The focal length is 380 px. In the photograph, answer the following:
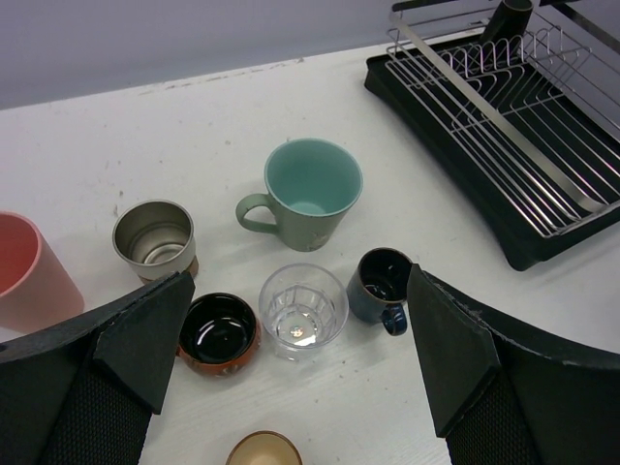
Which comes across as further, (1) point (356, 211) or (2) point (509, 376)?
(1) point (356, 211)

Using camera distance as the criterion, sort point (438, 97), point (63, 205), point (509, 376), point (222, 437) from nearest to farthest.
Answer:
point (509, 376)
point (222, 437)
point (63, 205)
point (438, 97)

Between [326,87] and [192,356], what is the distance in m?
0.487

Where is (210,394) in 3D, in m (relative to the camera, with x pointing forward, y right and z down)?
(0.378, -0.106, 0.161)

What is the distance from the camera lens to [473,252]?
1.659 feet

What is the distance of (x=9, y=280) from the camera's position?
0.339 meters

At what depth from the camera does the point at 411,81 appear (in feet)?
1.981

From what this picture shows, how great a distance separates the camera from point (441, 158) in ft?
1.815

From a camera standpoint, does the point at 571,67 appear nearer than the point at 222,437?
No

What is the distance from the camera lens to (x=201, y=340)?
0.386 meters

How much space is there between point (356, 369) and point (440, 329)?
12.59 inches

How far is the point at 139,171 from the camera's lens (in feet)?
1.665

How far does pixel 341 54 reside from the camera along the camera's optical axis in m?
0.698

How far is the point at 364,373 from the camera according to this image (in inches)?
16.04

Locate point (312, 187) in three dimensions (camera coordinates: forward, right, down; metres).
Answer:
(0.477, -0.005, -0.060)

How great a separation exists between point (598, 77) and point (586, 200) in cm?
47.3

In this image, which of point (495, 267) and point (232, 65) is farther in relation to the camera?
point (232, 65)

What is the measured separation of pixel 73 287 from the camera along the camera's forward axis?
37.9 cm

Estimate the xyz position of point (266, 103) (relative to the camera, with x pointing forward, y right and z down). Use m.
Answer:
(0.607, -0.079, -0.213)

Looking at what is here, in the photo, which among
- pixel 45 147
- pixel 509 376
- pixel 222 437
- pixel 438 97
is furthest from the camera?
pixel 438 97

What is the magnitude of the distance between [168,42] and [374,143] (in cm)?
36.3

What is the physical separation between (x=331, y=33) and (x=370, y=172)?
327 mm

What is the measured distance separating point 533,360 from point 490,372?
0.015 meters
